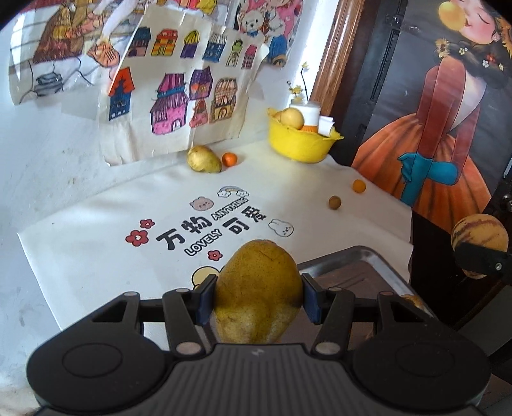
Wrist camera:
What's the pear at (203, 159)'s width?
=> ~2.5 inches
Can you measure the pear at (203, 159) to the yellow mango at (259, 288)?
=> ~13.9 inches
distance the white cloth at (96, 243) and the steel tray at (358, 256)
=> ~14.8 inches
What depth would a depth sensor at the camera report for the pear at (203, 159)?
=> ~16.5 inches
